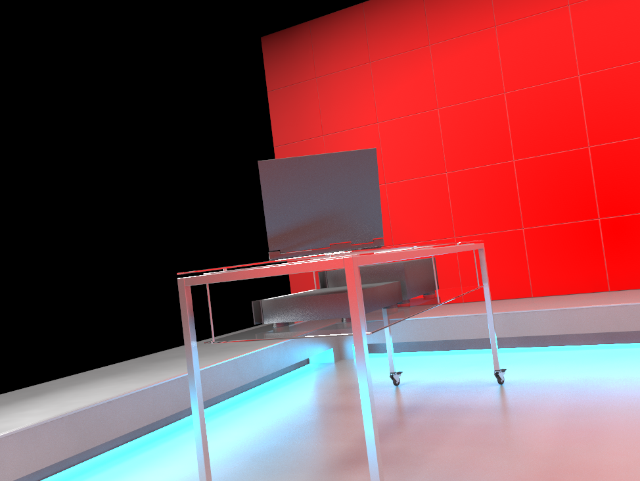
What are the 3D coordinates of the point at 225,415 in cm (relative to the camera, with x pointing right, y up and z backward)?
(-45, -84, -281)

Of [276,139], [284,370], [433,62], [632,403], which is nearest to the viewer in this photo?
[632,403]

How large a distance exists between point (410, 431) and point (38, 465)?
4.28 feet

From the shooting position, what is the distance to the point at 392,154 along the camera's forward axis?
4669mm

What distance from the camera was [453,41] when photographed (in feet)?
14.5

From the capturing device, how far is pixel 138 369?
295cm

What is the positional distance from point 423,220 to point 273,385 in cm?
187

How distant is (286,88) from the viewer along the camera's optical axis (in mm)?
5103

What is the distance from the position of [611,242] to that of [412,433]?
8.27 feet

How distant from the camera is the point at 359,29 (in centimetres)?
478

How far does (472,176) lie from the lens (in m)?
4.39

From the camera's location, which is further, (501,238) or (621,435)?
(501,238)

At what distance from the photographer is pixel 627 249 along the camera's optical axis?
3927 millimetres

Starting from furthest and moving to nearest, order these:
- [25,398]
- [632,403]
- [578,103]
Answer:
[578,103]
[25,398]
[632,403]

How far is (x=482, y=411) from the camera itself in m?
2.36

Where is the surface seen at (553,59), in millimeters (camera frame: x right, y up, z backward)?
(1645, 1272, -4113)

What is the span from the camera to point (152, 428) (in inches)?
105

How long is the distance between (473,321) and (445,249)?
1586mm

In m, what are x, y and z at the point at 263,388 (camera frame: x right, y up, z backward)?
(-0.33, -0.85, -3.35)

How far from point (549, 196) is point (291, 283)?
2225 millimetres

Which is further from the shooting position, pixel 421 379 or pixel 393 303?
pixel 421 379

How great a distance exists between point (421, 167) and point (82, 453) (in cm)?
318

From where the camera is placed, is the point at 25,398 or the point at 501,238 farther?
the point at 501,238
